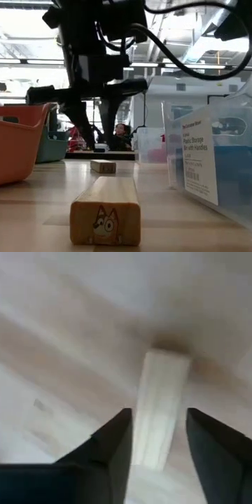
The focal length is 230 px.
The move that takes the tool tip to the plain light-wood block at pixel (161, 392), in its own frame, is 0.00 metres to the right, 0.00 metres up and 0.02 metres forward.
